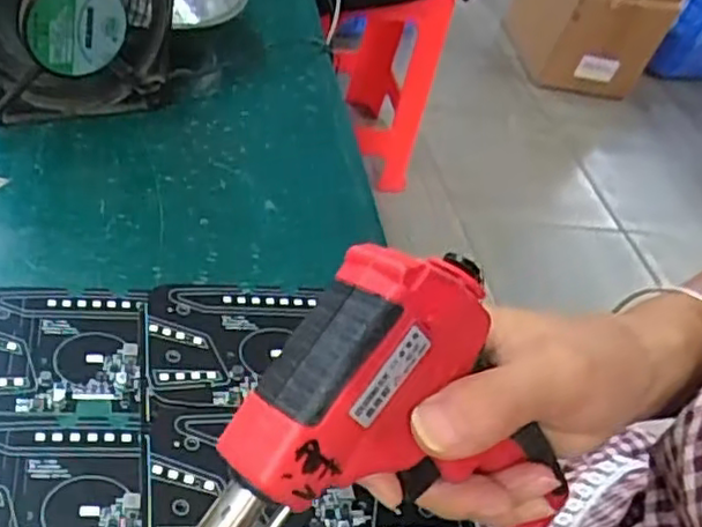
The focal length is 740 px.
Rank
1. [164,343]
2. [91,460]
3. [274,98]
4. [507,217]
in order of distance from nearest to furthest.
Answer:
[91,460]
[164,343]
[274,98]
[507,217]

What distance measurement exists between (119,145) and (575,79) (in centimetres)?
207.2

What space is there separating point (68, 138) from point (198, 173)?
88 millimetres

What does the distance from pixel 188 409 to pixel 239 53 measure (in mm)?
316

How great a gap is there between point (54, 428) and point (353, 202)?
23.8cm

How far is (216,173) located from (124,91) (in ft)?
0.290

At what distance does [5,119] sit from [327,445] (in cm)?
34.0

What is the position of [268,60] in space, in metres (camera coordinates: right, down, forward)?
(-0.063, -0.149, 0.562)

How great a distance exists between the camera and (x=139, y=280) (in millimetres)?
380

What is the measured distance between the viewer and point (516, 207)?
1864mm

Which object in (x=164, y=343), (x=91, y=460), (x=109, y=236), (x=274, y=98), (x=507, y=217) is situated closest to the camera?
(x=91, y=460)

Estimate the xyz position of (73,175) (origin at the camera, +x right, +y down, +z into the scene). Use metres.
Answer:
(-0.166, -0.054, 0.428)

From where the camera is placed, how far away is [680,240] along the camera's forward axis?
203.6 centimetres

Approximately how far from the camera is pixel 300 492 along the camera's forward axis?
213 millimetres

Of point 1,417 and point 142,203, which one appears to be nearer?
point 1,417

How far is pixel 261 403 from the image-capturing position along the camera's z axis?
8.58 inches

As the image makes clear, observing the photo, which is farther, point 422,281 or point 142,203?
point 142,203

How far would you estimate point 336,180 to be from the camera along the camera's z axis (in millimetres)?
481

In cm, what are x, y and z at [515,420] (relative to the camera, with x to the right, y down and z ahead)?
(4.8, 4.8, 24.0)

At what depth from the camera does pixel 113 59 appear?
0.457 m

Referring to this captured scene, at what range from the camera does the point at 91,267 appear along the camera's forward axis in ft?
1.237

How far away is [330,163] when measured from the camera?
1.621 ft

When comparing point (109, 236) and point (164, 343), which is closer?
point (164, 343)
